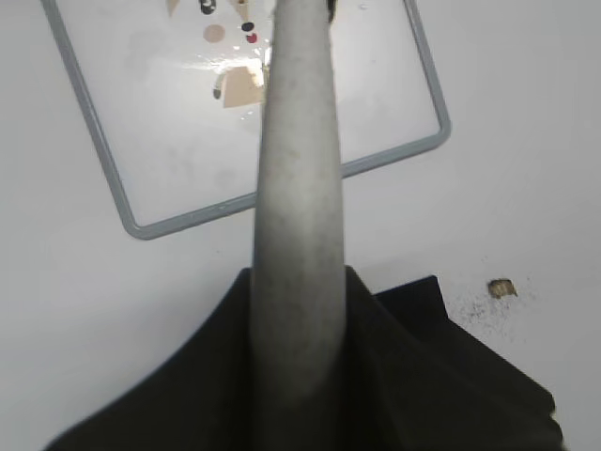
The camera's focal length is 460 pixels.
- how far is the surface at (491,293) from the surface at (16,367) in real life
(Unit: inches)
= 12.5
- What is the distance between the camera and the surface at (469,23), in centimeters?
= 30.8
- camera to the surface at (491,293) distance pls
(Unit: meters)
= 0.323
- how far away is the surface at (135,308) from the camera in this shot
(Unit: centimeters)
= 30.1
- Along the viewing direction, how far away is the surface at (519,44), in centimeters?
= 31.3
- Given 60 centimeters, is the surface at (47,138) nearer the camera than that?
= Yes.
